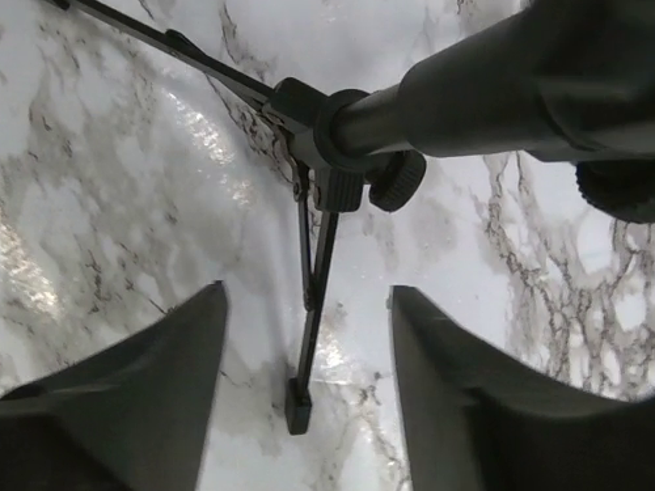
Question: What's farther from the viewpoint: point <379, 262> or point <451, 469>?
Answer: Probably point <379, 262>.

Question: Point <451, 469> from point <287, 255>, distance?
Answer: Straight line: 13.7 cm.

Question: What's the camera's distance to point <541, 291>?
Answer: 25.0 cm from the camera.

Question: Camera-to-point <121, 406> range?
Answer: Approximately 7.5 cm.

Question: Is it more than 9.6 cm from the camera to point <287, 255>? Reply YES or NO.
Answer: YES

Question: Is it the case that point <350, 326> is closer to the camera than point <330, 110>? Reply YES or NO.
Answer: NO

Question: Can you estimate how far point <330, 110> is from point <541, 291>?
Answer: It's about 16.4 cm.

